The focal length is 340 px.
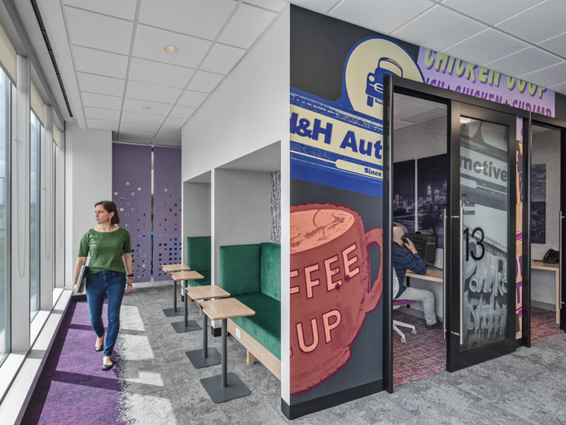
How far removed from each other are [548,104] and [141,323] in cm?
577

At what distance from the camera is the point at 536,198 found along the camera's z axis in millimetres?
5154

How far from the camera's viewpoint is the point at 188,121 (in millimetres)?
5634

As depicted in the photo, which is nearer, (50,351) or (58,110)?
(50,351)

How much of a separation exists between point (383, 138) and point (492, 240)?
1634 millimetres

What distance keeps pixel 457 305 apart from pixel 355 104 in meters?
2.02

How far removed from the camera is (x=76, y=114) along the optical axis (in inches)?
209

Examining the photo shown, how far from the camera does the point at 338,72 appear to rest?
2618mm

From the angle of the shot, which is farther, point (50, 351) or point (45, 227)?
point (45, 227)

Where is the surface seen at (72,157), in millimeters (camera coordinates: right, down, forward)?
(-3778, -982, 6084)

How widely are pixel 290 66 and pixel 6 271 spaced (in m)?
2.95

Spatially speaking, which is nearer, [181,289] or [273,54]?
[273,54]

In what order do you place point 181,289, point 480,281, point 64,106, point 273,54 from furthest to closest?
1. point 181,289
2. point 64,106
3. point 480,281
4. point 273,54

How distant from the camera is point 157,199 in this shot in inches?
275

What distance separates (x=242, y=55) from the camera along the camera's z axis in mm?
3333

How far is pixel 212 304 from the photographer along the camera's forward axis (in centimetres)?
293

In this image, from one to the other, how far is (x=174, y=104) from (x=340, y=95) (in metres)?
3.01

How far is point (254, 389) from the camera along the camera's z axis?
276 centimetres

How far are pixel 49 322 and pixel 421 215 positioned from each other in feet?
16.9

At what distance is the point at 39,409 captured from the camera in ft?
8.15

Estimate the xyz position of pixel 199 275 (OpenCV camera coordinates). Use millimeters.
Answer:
(-1080, 807, 4352)

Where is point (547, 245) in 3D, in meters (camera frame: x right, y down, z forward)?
(3.95, 0.50, 5.02)

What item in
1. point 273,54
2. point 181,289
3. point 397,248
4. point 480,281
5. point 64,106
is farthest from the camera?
point 181,289
